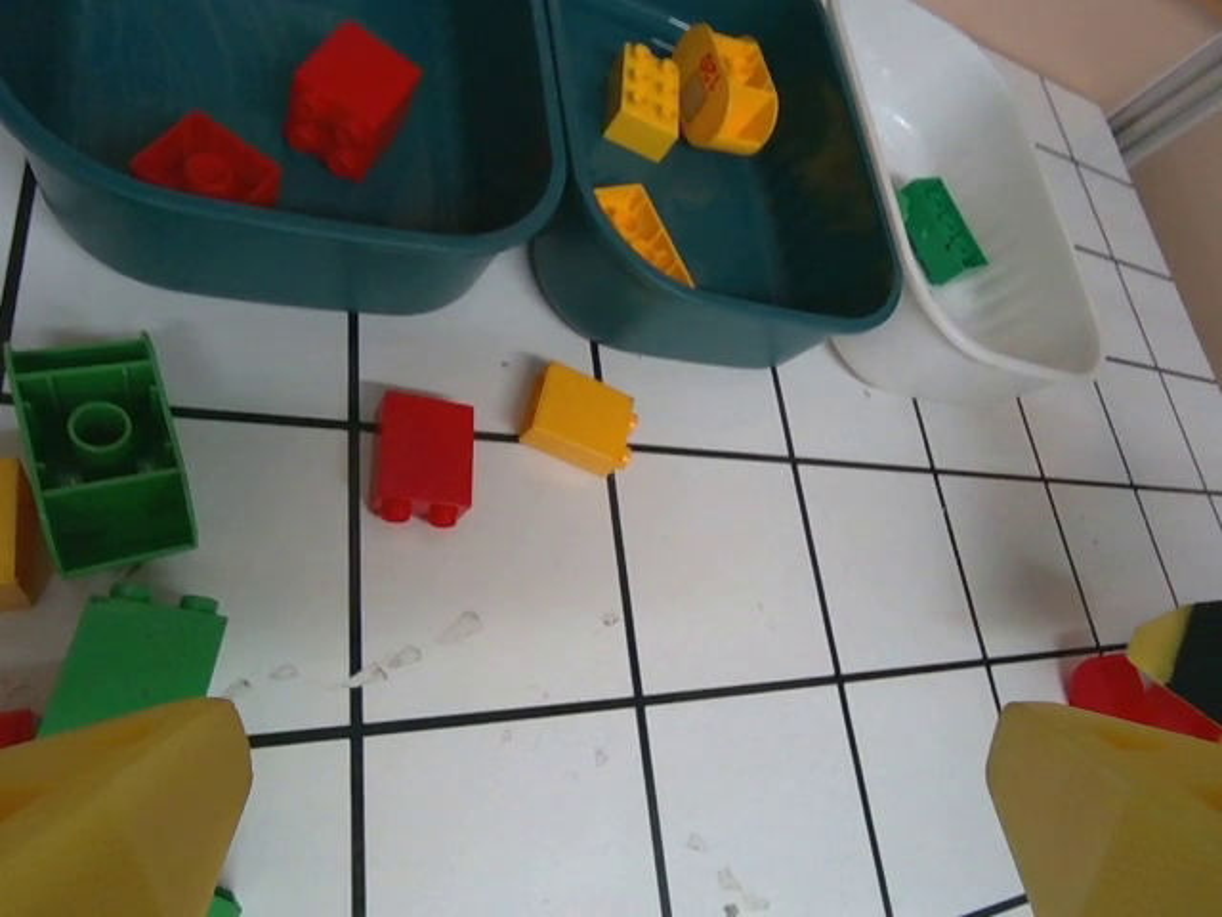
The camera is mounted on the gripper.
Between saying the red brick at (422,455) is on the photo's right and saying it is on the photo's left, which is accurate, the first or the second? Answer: the second
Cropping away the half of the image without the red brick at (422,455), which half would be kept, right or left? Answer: left
